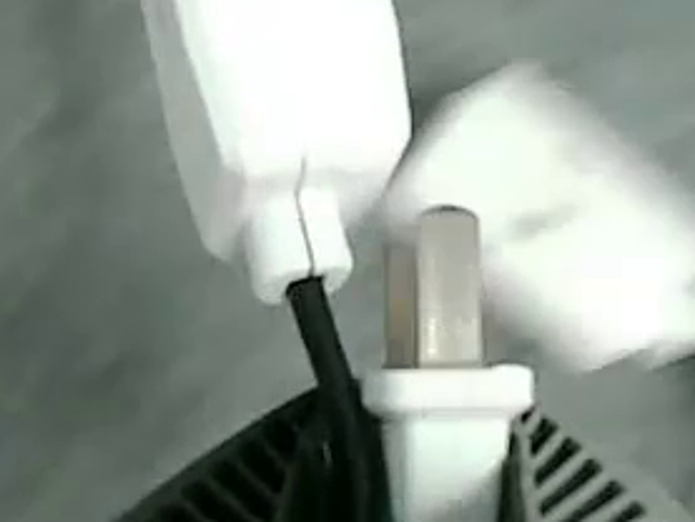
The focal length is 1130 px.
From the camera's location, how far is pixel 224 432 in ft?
0.744

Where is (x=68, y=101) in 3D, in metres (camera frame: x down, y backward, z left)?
(-0.033, -0.239, 0.057)

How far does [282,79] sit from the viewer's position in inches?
4.67

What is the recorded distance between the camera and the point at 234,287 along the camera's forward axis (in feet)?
0.741

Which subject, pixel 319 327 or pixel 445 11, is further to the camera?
pixel 445 11

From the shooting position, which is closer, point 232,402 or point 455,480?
point 455,480

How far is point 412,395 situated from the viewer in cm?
11.1

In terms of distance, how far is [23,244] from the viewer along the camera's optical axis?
241 mm

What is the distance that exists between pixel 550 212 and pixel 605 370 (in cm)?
3.4

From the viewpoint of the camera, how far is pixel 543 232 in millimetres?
190

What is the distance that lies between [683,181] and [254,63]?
0.108 metres

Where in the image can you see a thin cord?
(327, 385)

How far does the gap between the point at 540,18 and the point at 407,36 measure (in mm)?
26

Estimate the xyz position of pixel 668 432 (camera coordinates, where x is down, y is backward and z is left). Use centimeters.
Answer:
(3.1, -20.0, -5.8)

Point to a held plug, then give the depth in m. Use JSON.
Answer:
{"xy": [447, 390], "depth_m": 0.111}

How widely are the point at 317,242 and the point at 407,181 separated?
0.079 meters

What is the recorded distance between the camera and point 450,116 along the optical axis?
7.64 inches

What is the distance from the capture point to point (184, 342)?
0.752 feet

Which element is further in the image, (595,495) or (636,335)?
(636,335)
